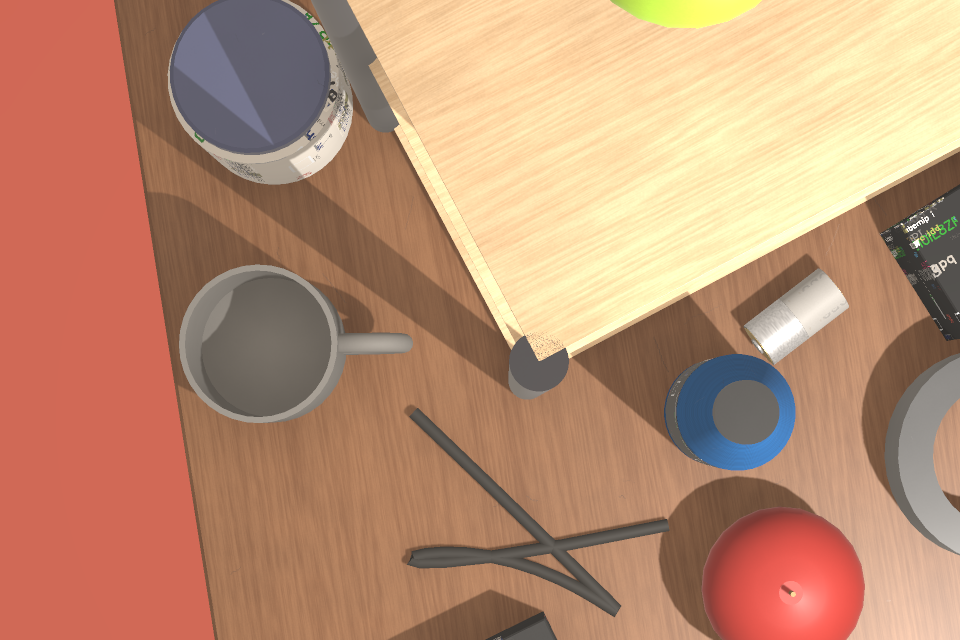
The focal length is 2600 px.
The picture puts the point at (256, 357) at a depth of 137cm.
The depth of the mug at (269, 344) is 137cm.
The bottle at (730, 412) is at a depth of 120cm.
Looking at the point at (160, 327) and the point at (249, 360), the one further back is the point at (160, 327).
Relative to the camera, the jar at (261, 89) sits at a depth of 124cm.
Checking the point at (35, 228) against the point at (303, 409), the farther from the camera turns out to be the point at (35, 228).
Looking through the camera, the point at (18, 80) is about 213cm away.
